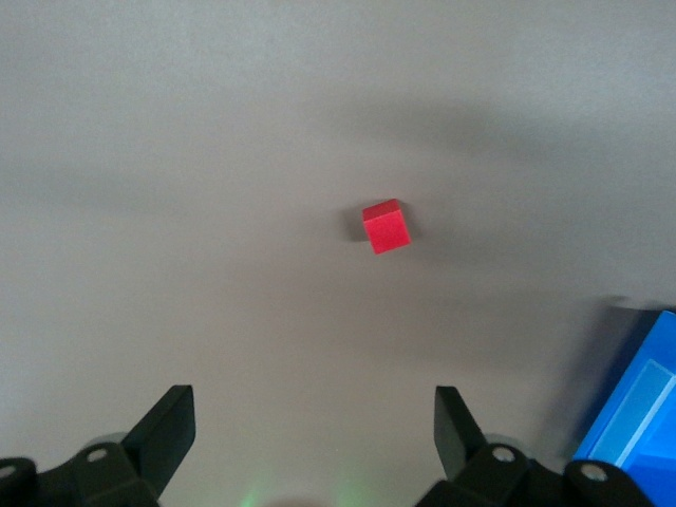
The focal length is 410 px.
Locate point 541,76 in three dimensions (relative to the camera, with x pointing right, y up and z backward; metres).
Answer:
(0.166, 0.151, -0.337)

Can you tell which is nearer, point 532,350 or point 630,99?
point 630,99

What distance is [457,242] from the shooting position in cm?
40.1

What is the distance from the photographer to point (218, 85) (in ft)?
1.134

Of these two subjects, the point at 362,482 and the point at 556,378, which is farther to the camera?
the point at 362,482

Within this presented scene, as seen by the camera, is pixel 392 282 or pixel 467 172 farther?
pixel 392 282

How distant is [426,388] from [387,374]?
2.01 inches

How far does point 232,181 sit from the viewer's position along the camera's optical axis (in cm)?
38.0

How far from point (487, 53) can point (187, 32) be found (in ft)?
0.802

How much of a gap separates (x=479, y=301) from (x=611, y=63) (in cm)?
23.9

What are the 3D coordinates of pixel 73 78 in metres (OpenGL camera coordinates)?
(-0.228, 0.153, -0.346)

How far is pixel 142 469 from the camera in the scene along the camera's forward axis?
0.374ft

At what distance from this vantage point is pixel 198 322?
44.7cm

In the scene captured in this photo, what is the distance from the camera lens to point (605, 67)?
333 millimetres

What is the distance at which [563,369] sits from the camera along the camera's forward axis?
46.4 centimetres

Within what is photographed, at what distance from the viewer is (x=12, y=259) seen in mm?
419

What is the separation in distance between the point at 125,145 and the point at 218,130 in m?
0.088

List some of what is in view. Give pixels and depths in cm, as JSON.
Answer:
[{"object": "red cube", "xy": [386, 226], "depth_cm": 36.2}, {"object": "blue bin", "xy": [644, 424], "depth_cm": 40.9}]
